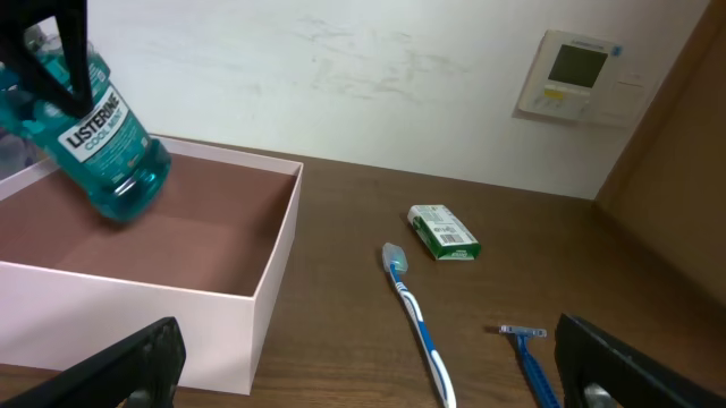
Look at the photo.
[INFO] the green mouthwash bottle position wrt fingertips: left by 20 centimetres; up by 0 centimetres; forward by 19 centimetres
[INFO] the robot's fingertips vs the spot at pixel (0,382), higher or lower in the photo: higher
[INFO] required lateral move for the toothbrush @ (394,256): right
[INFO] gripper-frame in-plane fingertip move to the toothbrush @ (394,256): right by 4 centimetres; down by 15 centimetres
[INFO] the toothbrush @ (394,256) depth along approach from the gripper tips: 26 centimetres
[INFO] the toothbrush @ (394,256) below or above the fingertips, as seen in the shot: above
